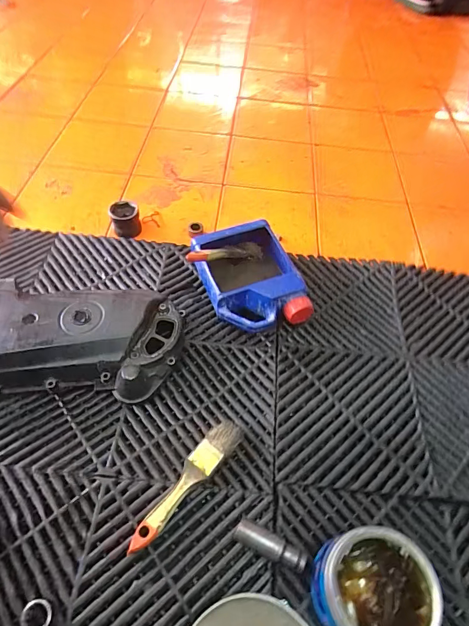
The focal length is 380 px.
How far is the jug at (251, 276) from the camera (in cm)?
61.3
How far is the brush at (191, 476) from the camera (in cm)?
45.5
